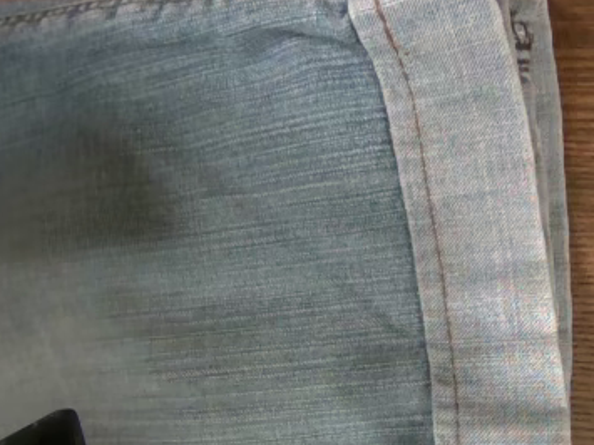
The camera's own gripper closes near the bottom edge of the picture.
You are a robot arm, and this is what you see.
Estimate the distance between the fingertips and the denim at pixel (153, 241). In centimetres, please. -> I'd put it at 10.7 centimetres.
